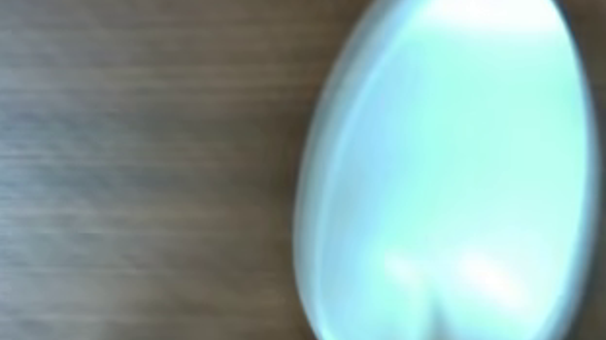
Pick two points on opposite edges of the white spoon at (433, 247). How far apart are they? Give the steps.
Actual size ≈ 4.4 cm
Opposite edges: (296, 247), (589, 247)
Size in pixels = 589 − 296 = 293 px
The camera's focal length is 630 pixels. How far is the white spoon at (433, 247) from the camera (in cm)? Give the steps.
Distance from the camera = focal length × actual size / size in pixels = 630 × 4.4 / 293 = 9.5 cm
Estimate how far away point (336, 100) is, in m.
0.093
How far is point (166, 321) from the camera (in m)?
0.100
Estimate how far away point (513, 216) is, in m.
0.092
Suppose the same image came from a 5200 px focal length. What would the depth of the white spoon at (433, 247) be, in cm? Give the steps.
Distance from the camera = focal length × actual size / size in pixels = 5200 × 4.4 / 293 = 78.1 cm
